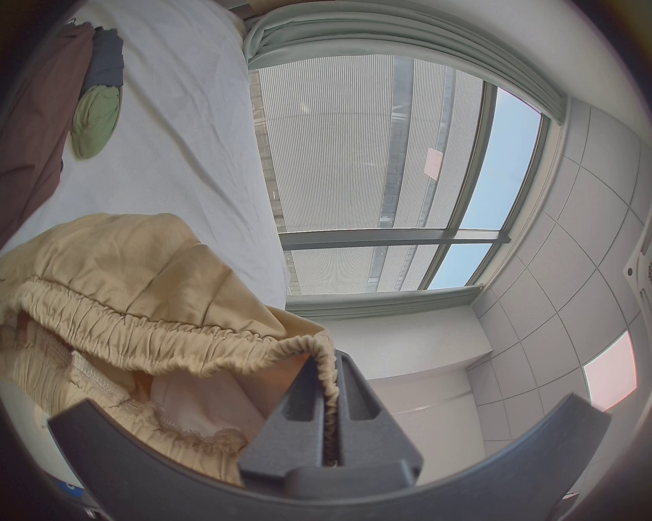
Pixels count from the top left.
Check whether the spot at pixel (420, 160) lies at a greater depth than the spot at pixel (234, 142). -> yes
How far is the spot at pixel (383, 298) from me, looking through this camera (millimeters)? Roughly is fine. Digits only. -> 1941
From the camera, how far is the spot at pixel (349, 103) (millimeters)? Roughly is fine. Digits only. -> 857
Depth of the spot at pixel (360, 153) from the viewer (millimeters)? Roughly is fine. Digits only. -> 1100
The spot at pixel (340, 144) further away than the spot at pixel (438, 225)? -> no
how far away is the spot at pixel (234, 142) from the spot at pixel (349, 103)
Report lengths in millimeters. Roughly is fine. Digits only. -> 741
